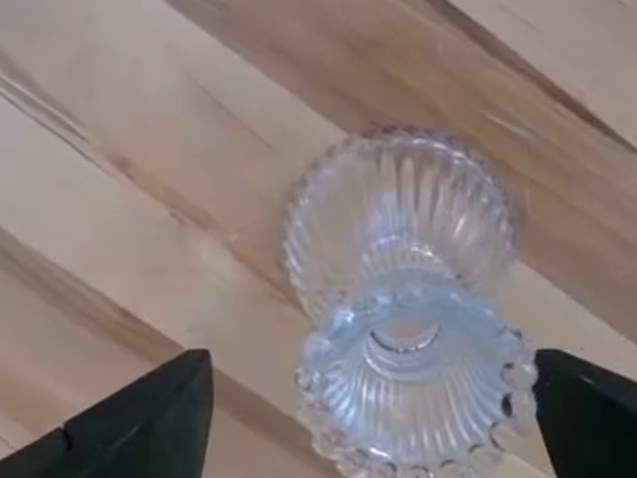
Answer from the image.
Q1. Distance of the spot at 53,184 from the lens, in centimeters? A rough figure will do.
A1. About 19 centimeters.

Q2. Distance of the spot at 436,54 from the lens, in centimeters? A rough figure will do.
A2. About 16 centimeters.

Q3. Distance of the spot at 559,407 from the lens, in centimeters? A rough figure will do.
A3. About 9 centimeters.

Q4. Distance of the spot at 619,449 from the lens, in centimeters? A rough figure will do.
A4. About 8 centimeters.

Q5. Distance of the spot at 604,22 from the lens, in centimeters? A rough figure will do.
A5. About 16 centimeters.

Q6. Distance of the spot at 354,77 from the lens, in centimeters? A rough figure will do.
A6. About 17 centimeters.

